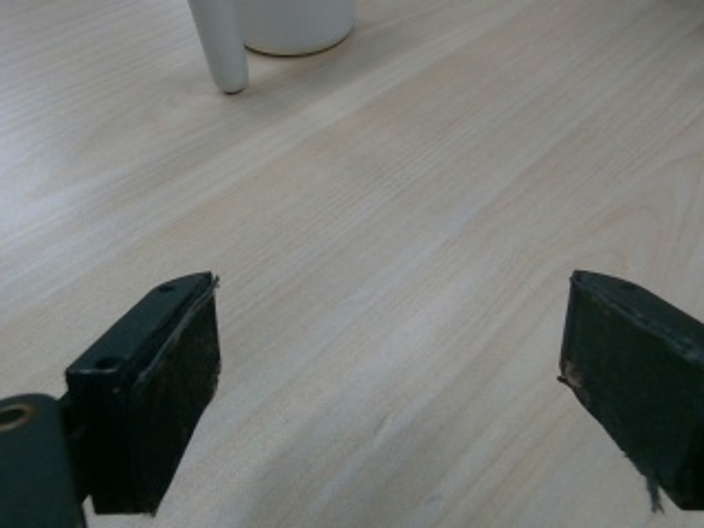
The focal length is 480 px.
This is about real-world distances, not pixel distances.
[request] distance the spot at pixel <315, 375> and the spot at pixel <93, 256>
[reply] approx. 0.094 m
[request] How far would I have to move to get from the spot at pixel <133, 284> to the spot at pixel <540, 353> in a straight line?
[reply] approx. 0.135 m
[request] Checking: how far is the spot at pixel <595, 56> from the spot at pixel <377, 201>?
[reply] approx. 0.163 m
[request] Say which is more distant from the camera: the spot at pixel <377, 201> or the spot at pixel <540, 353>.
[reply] the spot at pixel <377, 201>
